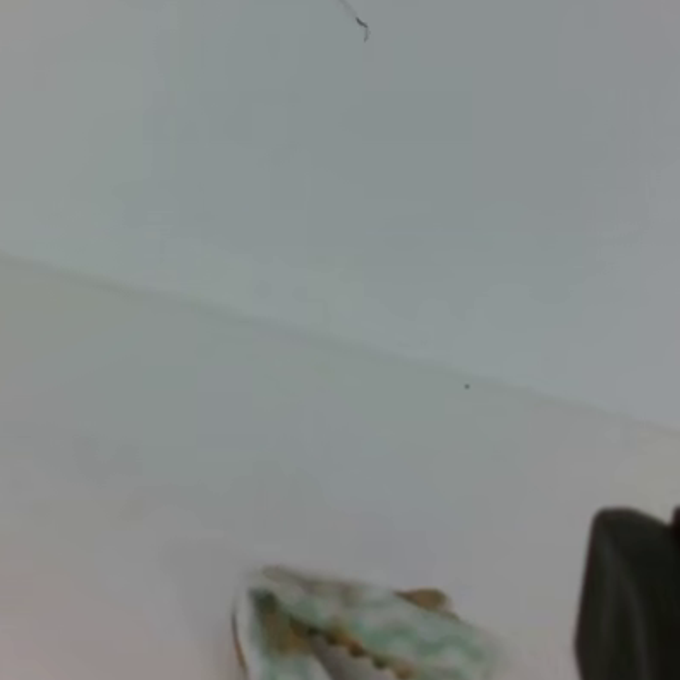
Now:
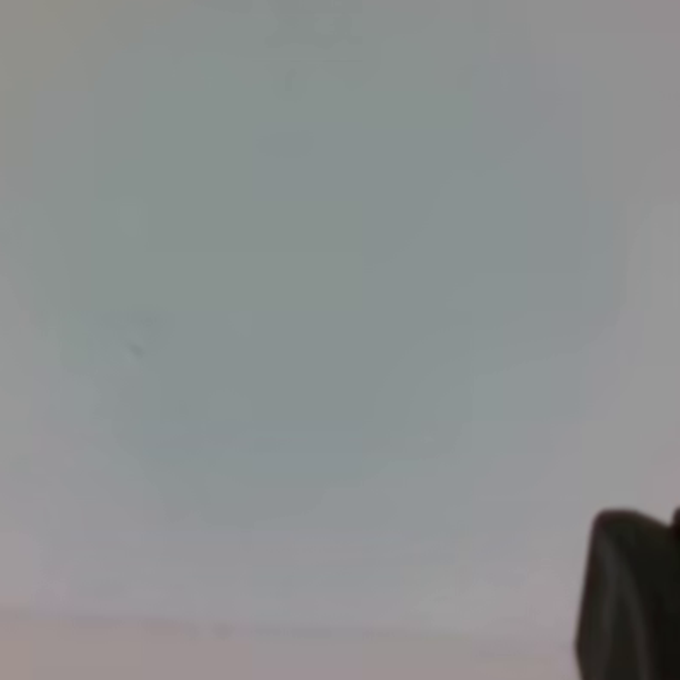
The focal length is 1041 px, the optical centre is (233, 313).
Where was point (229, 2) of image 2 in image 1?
out of view
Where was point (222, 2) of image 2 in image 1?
out of view
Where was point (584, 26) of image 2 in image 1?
out of view
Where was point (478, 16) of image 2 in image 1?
out of view
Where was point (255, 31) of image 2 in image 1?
out of view
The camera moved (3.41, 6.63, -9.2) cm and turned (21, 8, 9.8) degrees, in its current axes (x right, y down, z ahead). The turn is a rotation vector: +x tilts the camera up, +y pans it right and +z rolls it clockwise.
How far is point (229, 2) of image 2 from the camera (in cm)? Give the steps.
Match in image 1: out of view, so can't triangulate
Estimated depth ≈ 34.4 cm
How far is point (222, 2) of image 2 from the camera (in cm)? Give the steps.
Match in image 1: out of view, so can't triangulate
Estimated depth ≈ 34.4 cm
